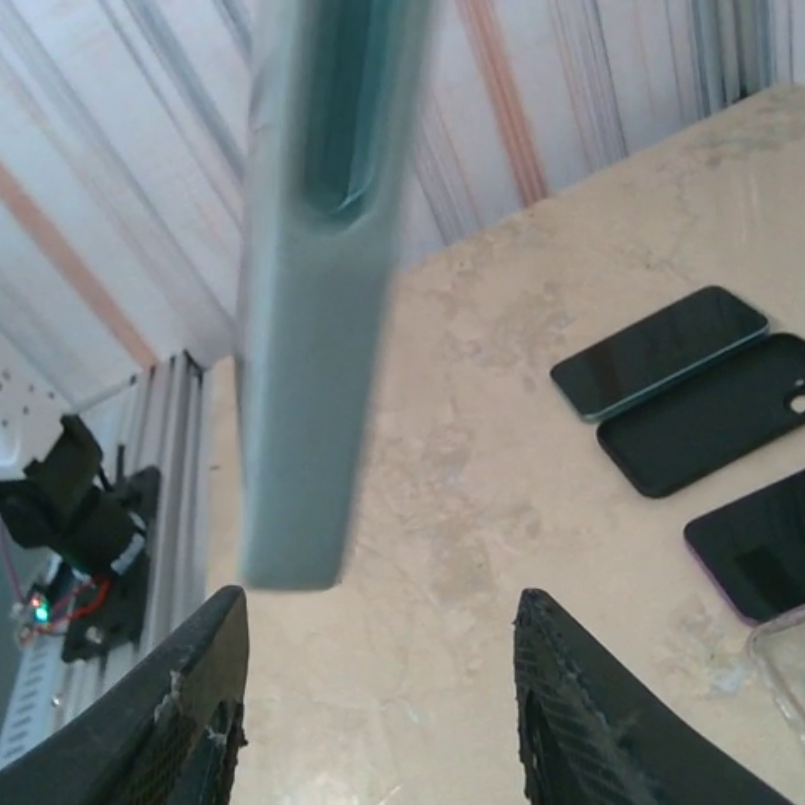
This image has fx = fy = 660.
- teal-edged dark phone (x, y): x=659, y=349
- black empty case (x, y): x=732, y=416
